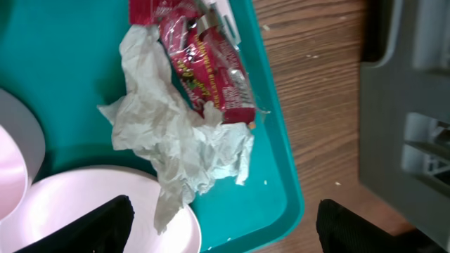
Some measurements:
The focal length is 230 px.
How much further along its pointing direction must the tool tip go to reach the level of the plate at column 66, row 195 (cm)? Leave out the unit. 9.6
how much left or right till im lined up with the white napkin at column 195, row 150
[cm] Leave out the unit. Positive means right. -2.3
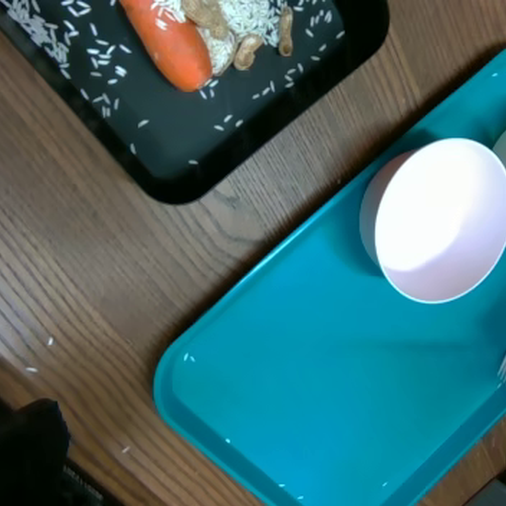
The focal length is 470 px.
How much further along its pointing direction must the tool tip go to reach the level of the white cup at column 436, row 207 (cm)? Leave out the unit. 27.8
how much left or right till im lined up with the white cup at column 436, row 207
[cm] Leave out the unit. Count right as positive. +11.7
